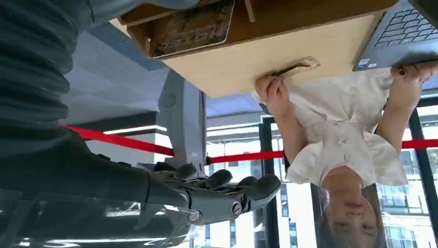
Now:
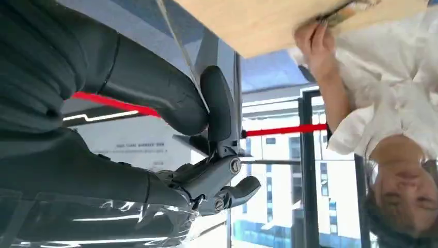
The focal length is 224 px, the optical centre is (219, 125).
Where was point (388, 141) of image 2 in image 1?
[335, 171]
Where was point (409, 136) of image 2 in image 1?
[351, 167]
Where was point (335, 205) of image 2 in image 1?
[295, 225]
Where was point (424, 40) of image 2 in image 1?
[355, 89]
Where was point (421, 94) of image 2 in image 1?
[357, 132]
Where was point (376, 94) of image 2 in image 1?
[323, 131]
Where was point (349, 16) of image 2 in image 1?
[298, 73]
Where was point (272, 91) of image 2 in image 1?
[235, 116]
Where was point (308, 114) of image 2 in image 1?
[268, 138]
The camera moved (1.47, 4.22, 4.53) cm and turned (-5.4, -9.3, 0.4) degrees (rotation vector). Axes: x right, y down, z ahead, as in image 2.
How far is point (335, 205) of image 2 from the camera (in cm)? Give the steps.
Same point in image 1: (295, 225)
Lens distortion: small
Without the rotation = (295, 225) rotated by (5.4, 9.3, -0.4) degrees = (335, 206)
Parallax in y = 206 - 205 = 1 px, too small to triangulate
Depth ~ 318.5 cm
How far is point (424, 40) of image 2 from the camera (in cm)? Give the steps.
Same point in image 1: (355, 89)
Lens distortion: small
Without the rotation = (355, 89) rotated by (5.4, 9.3, -0.4) degrees = (414, 60)
Parallax in y = 60 - 40 = 20 px
Pixels from centre = 60 - 125 = -65 px
Depth = (focal length * move down - pixels from centre * move ahead) / parallax = (224 * 4.22 - (-65) * 4.53) / 20 = (945.28 - (-294.45)) / 20 = 1239.73 / 20 = 62.0 cm
